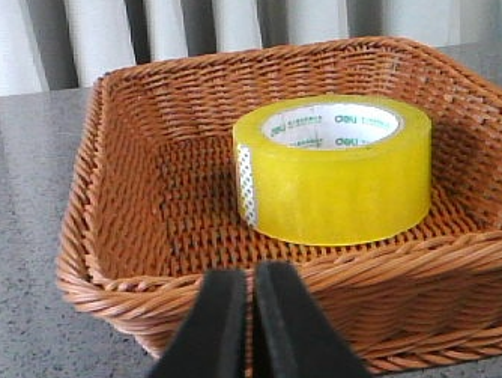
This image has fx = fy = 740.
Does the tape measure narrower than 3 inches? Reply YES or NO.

NO

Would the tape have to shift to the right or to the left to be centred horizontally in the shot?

left

